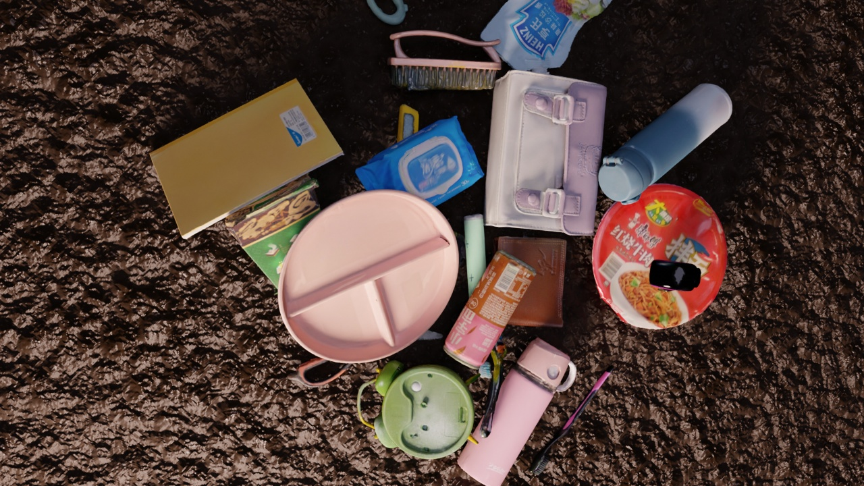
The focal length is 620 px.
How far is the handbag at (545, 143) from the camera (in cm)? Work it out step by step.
Opposite edges: (551, 75), (537, 230)
Physical size parallel to the image plane ≈ 20.2 cm
Size in pixels = √((551 − 537)² + (230 − 75)²) = 156 px
Depth = focal length × physical size ÷ size in pixels = 620 × 20.2 ÷ 156 = 80.3 cm
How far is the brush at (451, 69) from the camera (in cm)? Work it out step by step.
Opposite edges: (388, 61), (501, 61)
Physical size parallel to the image plane ≈ 14.3 cm
Size in pixels = 501 − 388 = 113 px
Depth = focal length × physical size ÷ size in pixels = 620 × 14.3 ÷ 113 = 78.5 cm
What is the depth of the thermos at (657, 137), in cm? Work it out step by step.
Opposite edges: (603, 193), (724, 90)
Physical size parallel to the image plane ≈ 20.7 cm
Size in pixels = √((724 − 603)² + (193 − 90)²) = 159 px
Depth = focal length × physical size ÷ size in pixels = 620 × 20.7 ÷ 159 = 80.7 cm
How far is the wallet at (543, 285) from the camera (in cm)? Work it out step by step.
Opposite edges: (531, 237), (531, 326)
Physical size parallel to the image plane ≈ 12.0 cm
Size in pixels = 326 − 237 = 89 px
Depth = focal length × physical size ÷ size in pixels = 620 × 12.0 ÷ 89 = 83.6 cm
